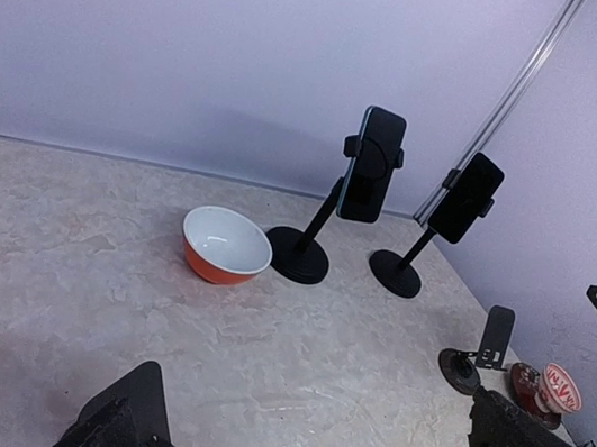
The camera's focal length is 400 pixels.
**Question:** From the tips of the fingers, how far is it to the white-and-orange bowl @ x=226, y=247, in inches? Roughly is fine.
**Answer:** Something like 17 in.

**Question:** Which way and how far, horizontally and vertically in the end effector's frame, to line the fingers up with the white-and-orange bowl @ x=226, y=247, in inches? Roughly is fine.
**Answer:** You'd move 4 in to the left and 7 in down.

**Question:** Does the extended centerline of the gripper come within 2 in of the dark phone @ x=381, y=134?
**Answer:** no

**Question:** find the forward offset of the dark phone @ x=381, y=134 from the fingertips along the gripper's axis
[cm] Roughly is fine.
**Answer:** That'd be 42 cm.

